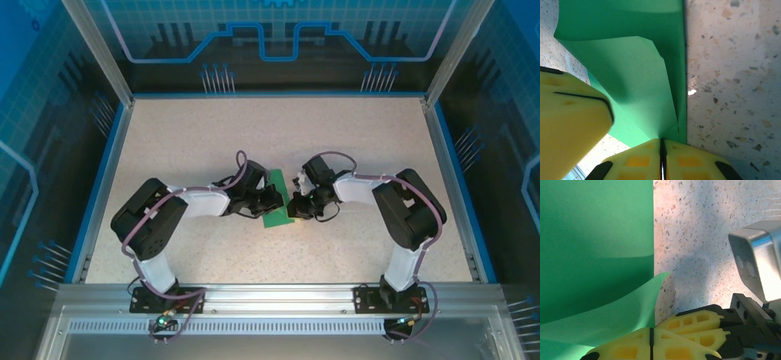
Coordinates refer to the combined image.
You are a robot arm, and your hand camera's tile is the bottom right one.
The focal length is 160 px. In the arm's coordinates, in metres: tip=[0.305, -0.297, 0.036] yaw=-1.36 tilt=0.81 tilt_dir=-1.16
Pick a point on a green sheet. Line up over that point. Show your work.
Green sheet: pixel (584, 241)
Spot straight below the gripper: (628, 320)
Gap right in the picture ≈ -0.021 m
Gap up in the picture ≈ 0.054 m
Picture right, in the arm's axes = (cos(yaw), sin(yaw)) = (cos(-1.36), sin(-1.36)) = (0.209, -0.978)
Picture up, in the arm's axes = (-sin(yaw), cos(yaw)) = (0.978, 0.209)
Move = gap right × picture right + gap up × picture up = -0.021 × (0.209, -0.978) + 0.054 × (0.978, 0.209) = (0.048, 0.032) m
New position = tip + move = (0.305, -0.297) + (0.048, 0.032) = (0.353, -0.265) m
Distance to move = √(0.048² + 0.032²) = 0.058 m
Lined up to begin with (within 0.02 m)? 0.058 ≥ 0.02, so no
